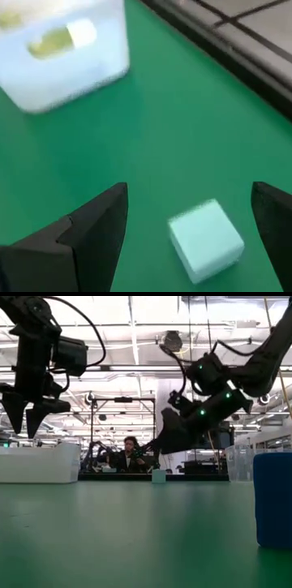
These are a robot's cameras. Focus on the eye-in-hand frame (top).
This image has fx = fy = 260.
Which is the more faraway one, point x=125, y=242 or the mint cube seen at x=205, y=240? Answer in a sentence. -> Of point x=125, y=242 and the mint cube seen at x=205, y=240, the camera is farther from point x=125, y=242.
Determine the distance from the mint cube seen at x=205, y=240 to point x=224, y=13. Roughly is fine. Answer in a sentence. -> The real-world distance between the mint cube seen at x=205, y=240 and point x=224, y=13 is approximately 225 cm.
Looking at this photo, what's the depth of point x=254, y=97? Roughly is fine. Answer in a sentence. -> The estimated depth of point x=254, y=97 from the camera is 24 cm.
